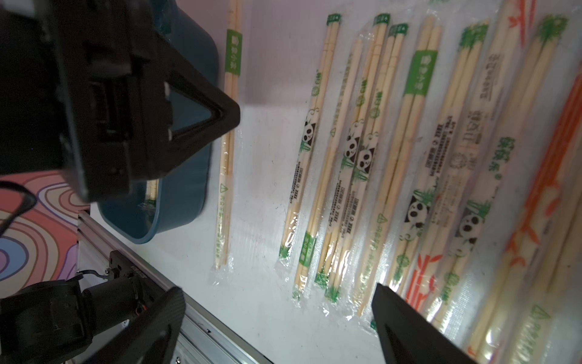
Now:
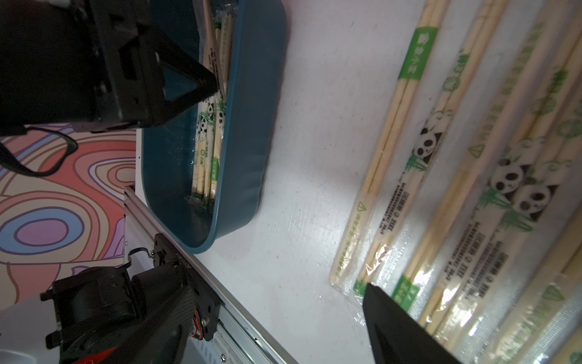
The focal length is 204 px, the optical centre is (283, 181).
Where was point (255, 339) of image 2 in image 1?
[209, 332]
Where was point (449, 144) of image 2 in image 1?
[321, 131]
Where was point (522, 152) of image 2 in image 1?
[354, 130]
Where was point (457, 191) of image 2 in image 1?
[328, 162]
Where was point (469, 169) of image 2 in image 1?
[332, 146]
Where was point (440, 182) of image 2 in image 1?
[319, 157]
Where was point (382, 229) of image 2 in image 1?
[290, 199]
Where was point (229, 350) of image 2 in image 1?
[184, 351]
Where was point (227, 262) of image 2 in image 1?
[179, 262]
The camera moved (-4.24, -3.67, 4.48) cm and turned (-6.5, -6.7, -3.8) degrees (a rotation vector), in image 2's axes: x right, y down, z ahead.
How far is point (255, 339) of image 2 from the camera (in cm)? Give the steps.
Match in image 1: (209, 332)
Lens distortion: small, but non-square pixels can throw off triangulation
Depth ~ 24.3 cm
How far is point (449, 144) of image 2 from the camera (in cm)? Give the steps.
Match in image 1: (321, 131)
Lens distortion: small
With the camera's turn undone = (321, 131) rotated by (6.5, 6.7, 3.8) degrees = (352, 107)
Disparity in x = 352 - 449 = -97 px
Pixels from centre = 352 - 283 = 69 px
Depth = (focal length * move right - pixels from centre * move ahead) / disparity = (204 * (-4.24) - 69 * 4.48) / (-97) = (-864.96 - 309.12) / (-97) = -1174.08 / (-97) = 12.1 cm
